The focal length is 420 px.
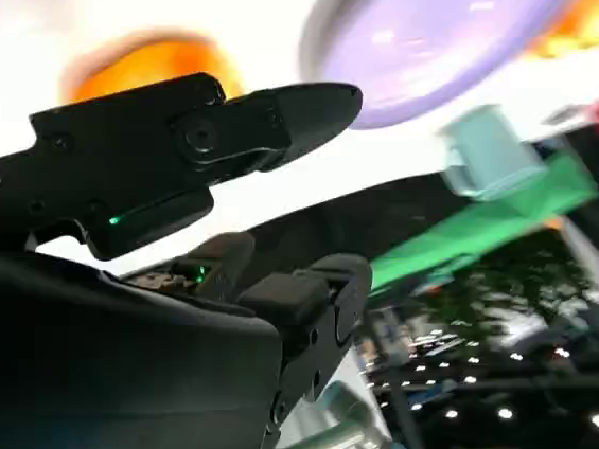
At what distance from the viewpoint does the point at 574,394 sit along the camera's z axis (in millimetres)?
4332

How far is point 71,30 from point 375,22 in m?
0.18

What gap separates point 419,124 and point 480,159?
87 millimetres

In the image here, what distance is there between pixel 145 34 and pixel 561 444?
17.836 ft

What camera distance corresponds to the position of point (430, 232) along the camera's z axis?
0.99 metres

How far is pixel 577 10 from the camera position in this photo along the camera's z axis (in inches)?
13.13

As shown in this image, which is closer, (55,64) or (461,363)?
(55,64)

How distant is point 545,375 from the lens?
4.46m

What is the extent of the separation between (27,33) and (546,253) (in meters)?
4.70

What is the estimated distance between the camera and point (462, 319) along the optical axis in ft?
14.49

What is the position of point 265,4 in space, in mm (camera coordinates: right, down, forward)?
(-19, -121, 227)

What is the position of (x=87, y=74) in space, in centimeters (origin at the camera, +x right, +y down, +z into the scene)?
(-11.5, -8.2, 22.2)

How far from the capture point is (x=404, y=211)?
3.052 ft

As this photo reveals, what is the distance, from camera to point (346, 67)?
297 mm

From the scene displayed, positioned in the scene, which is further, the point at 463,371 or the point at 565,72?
the point at 463,371

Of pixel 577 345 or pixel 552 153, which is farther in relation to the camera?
pixel 577 345

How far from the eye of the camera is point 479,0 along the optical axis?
0.30 meters

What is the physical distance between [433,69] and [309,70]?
128mm

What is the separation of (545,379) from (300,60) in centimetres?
524.8

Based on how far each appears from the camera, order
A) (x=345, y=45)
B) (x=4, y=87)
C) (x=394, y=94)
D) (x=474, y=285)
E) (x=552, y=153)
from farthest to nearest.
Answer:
(x=474, y=285) > (x=552, y=153) > (x=394, y=94) > (x=345, y=45) > (x=4, y=87)

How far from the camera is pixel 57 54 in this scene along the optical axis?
7.95 inches

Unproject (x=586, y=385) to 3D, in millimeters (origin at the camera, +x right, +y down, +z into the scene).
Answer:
(2954, 1667, 4289)

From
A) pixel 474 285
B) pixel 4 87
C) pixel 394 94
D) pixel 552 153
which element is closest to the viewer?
pixel 4 87
